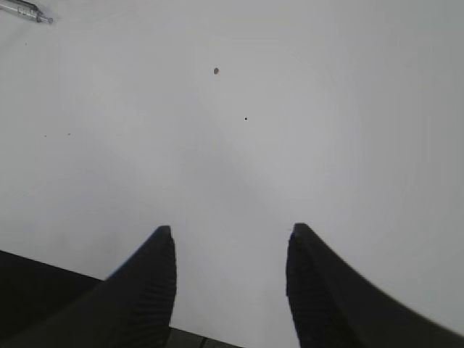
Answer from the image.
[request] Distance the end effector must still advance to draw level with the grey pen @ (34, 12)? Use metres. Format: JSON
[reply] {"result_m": 0.282}
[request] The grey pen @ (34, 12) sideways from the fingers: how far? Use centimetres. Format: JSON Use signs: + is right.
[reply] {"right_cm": -18.4}
